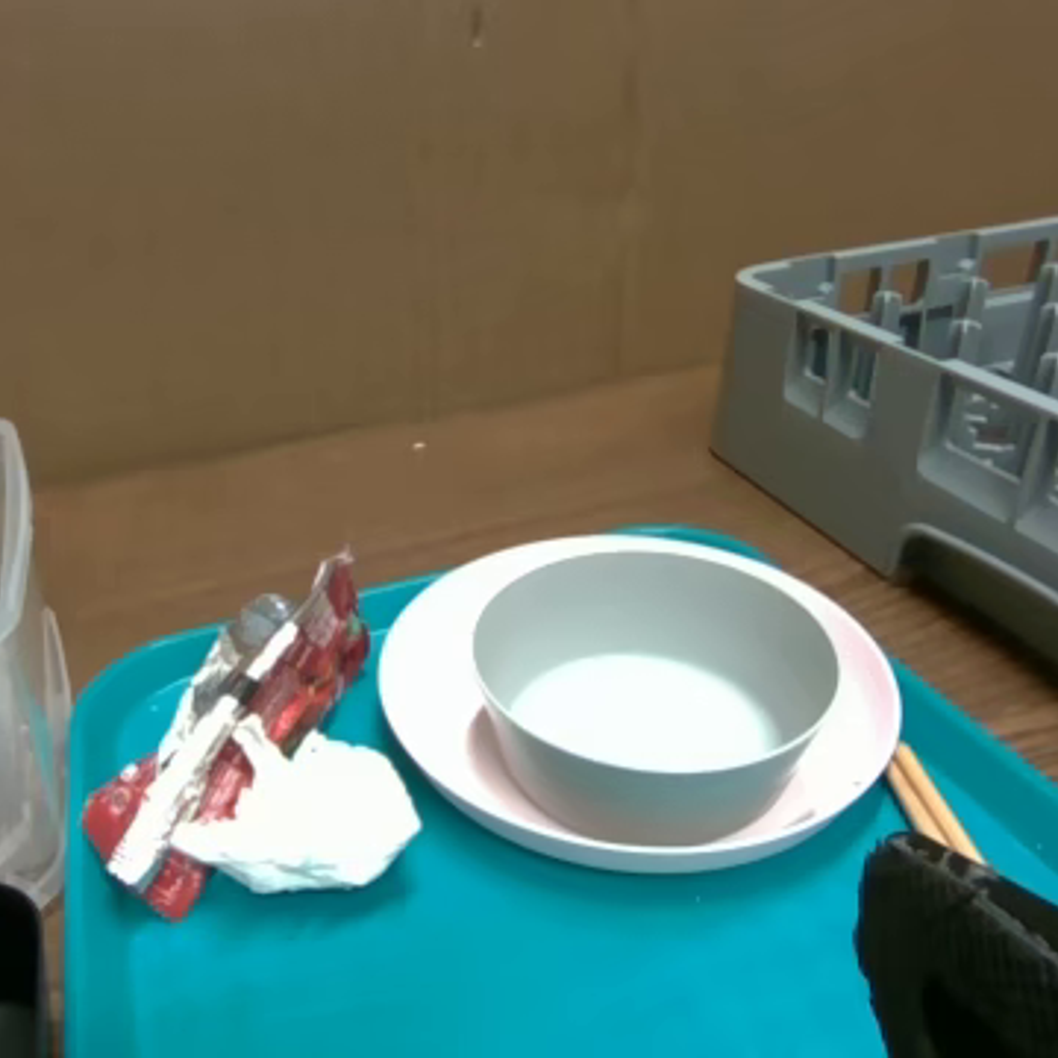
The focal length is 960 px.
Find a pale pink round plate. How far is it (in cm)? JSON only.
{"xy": [427, 680], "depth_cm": 36.7}
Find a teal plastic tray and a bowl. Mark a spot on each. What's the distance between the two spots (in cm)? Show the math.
Teal plastic tray: pixel (501, 953), depth ≈ 27.9 cm
Bowl: pixel (656, 659), depth ≈ 37.6 cm
Gap in the image plane ≈ 10.2 cm
Depth gap = 37.6 - 27.9 = 9.7 cm
Distance = √(gap in the image plane² + depth gap²) = √(10.2² + 9.7²) = 14.1 cm
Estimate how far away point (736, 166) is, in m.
0.623
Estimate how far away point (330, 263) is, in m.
0.585
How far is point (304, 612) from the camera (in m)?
0.345
